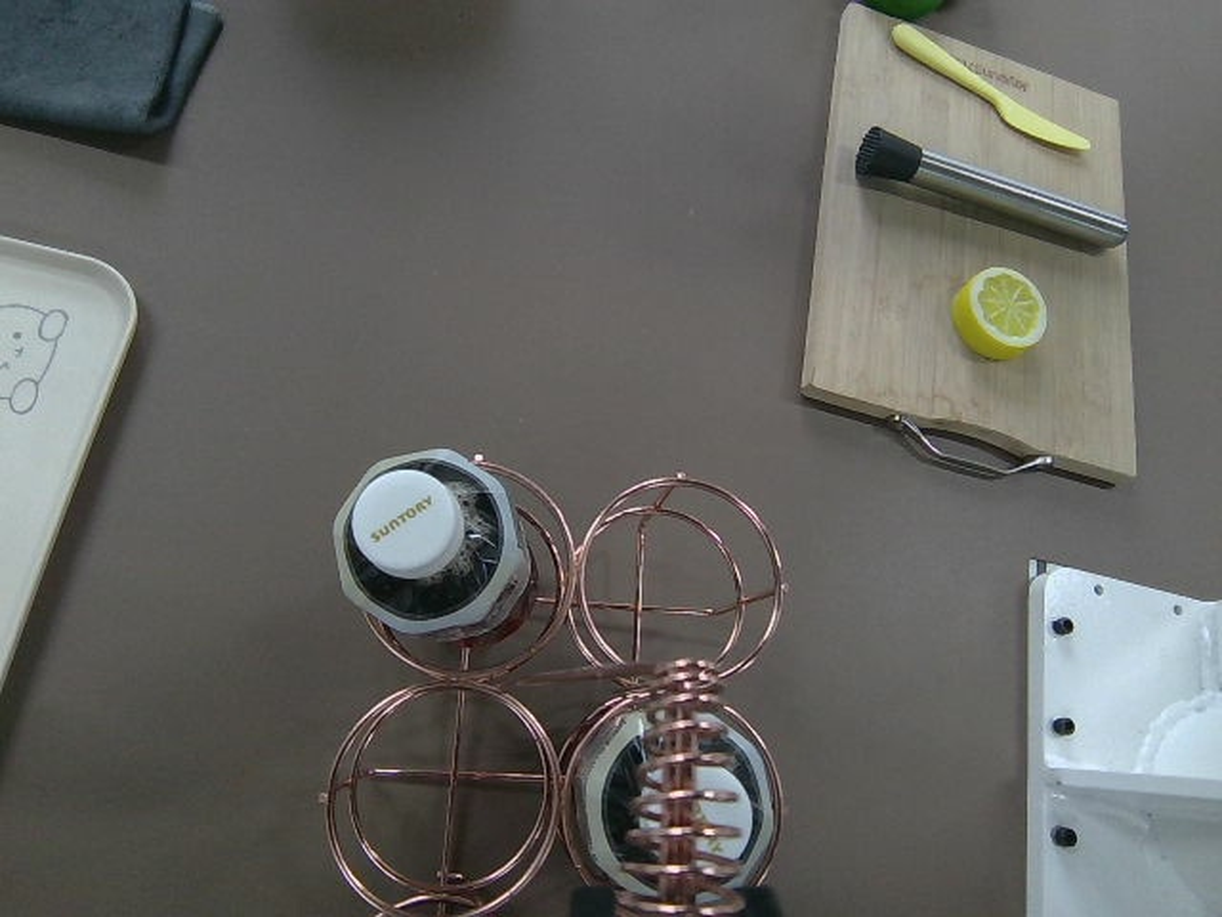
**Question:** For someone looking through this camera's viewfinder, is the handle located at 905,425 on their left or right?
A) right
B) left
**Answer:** A

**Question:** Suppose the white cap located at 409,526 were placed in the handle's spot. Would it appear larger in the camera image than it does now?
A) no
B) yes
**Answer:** A

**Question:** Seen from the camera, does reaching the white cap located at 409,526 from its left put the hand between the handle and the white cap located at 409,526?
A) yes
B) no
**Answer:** B

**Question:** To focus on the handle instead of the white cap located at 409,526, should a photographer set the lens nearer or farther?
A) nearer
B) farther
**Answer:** B

